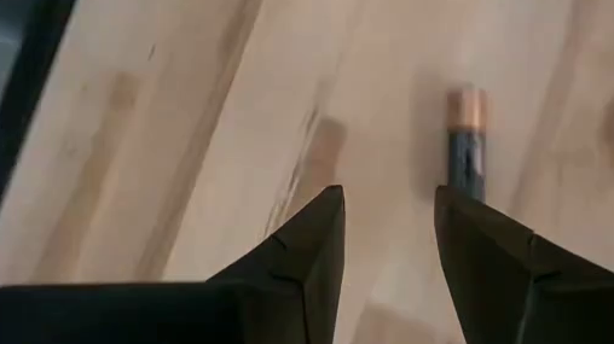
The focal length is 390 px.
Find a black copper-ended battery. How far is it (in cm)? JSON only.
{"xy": [467, 98], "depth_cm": 15.5}
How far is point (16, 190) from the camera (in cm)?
18.8
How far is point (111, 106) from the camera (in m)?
0.182
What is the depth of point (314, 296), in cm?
6.4
